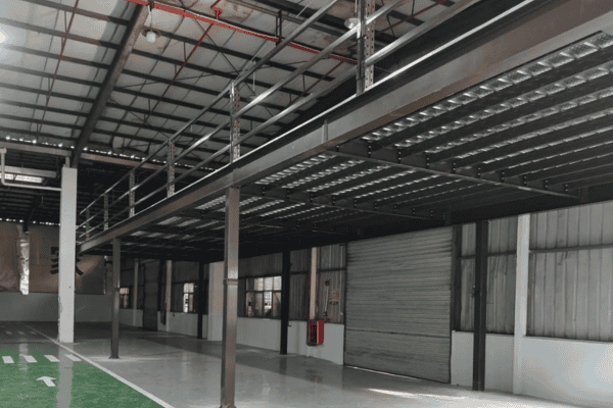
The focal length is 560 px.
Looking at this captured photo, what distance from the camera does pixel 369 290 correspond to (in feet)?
58.4

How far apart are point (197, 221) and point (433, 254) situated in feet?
21.9

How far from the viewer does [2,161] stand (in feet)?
78.6

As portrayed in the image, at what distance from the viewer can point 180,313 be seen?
111 feet

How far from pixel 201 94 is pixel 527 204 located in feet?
46.0

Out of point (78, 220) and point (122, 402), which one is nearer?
point (122, 402)

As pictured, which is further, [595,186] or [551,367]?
[551,367]

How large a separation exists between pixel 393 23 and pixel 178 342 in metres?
18.1

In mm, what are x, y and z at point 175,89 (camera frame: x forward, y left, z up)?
(21000, 4966, 4348)

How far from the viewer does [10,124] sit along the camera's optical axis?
23.6 meters

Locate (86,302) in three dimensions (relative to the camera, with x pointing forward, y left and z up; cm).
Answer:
(4831, 1916, -858)

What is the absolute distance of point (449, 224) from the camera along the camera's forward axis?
44.1 feet

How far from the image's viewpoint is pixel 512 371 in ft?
42.1

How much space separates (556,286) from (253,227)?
8.41 meters

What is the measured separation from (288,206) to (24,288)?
38.2m

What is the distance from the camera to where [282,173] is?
32.5 ft

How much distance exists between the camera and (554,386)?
39.0 feet

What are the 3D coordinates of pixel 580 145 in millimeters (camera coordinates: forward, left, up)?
(7906, -3907, 837)

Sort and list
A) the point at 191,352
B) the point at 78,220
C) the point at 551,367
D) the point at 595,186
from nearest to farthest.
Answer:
the point at 595,186, the point at 551,367, the point at 191,352, the point at 78,220

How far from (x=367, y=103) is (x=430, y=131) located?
114 centimetres

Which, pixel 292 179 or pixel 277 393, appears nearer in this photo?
pixel 292 179

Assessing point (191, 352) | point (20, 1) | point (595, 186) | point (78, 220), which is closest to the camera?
point (595, 186)

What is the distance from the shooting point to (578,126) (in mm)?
7250
